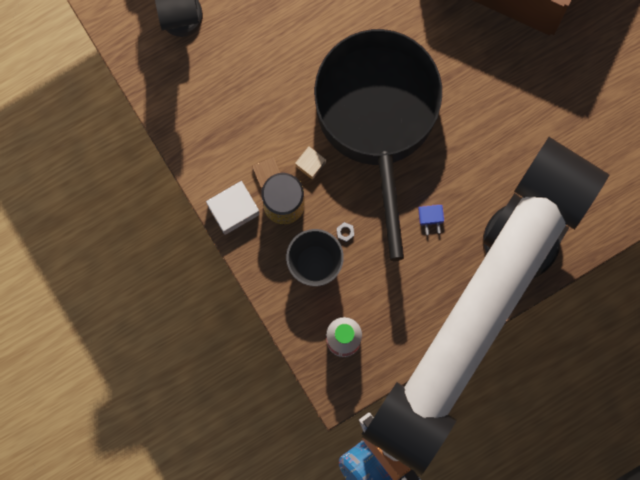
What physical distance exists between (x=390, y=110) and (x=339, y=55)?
12.1 cm

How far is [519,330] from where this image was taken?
420.1cm

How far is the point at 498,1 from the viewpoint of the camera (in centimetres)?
359.4

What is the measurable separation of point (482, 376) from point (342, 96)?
2.552 ft

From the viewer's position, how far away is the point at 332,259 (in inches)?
142.04

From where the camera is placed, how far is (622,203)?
362.3cm

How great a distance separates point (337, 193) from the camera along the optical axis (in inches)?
142.74

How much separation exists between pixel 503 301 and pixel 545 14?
58.8cm

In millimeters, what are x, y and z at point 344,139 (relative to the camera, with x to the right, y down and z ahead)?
(39, -161, 3632)

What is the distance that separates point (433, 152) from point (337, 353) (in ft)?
1.19

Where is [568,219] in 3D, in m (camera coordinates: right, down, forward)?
(0.344, -0.028, 3.145)

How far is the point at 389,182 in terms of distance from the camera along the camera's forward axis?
137.92 inches

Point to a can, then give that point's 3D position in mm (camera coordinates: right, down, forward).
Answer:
(283, 198), at (-56, -64, 3502)

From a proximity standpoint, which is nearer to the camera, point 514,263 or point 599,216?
point 514,263

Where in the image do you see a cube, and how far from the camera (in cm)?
(310, 162), 359.7 cm

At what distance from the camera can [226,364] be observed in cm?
419.5

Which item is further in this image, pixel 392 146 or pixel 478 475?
pixel 478 475

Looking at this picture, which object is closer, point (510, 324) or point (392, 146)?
point (392, 146)

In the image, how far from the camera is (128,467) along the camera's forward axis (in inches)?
164.26
